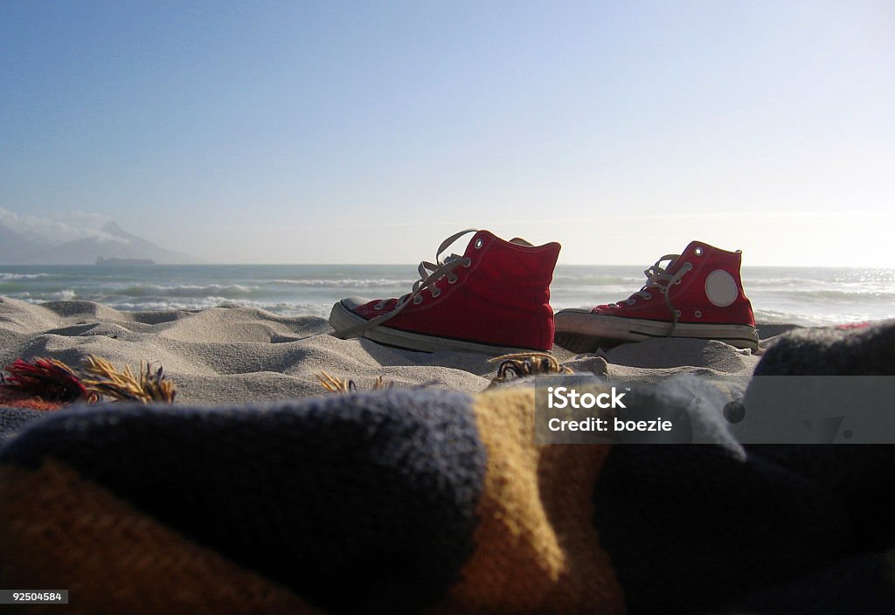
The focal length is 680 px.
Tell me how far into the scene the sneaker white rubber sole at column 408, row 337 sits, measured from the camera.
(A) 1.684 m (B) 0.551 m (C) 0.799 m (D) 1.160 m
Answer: (C)
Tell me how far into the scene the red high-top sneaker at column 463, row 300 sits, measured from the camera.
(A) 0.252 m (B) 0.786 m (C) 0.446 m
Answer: (B)
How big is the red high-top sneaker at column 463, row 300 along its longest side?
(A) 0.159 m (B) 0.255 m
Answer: (B)
